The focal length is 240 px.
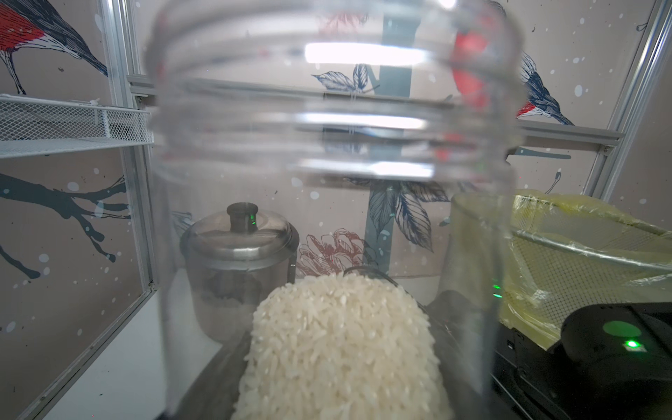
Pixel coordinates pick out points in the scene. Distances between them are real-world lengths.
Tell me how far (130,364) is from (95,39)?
1.760 feet

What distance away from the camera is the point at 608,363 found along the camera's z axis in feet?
0.442

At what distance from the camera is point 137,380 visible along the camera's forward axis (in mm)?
354

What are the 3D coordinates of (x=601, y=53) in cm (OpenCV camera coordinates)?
(68.2, -36.1, 59.9)

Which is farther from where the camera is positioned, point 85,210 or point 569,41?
point 569,41

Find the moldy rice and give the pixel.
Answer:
(341, 349)

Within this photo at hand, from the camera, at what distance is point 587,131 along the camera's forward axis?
0.616 metres

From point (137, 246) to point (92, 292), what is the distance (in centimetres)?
12.6

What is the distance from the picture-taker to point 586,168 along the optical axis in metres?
0.683

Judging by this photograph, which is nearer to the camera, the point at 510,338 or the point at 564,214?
the point at 510,338

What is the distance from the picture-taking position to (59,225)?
0.387 meters

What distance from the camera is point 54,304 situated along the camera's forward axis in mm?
384

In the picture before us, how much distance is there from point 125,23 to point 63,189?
31.8 centimetres

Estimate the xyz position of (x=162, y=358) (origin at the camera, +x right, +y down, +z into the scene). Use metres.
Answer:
(-0.283, 0.237, 0.388)

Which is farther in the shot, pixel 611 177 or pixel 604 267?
pixel 611 177

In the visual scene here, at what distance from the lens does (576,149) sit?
666 millimetres

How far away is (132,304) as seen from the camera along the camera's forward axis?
21.80 inches

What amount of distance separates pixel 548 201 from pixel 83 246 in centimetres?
84.9
